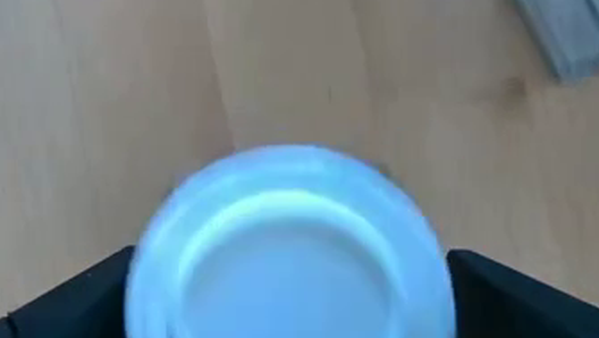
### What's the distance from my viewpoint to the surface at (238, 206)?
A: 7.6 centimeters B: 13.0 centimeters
A: 7.6 centimeters

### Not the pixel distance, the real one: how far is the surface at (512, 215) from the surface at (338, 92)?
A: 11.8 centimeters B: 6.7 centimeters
B: 6.7 centimeters

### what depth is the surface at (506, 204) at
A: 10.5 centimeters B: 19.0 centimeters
B: 19.0 centimeters

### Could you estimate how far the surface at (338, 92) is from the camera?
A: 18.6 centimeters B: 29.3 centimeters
A: 18.6 centimeters

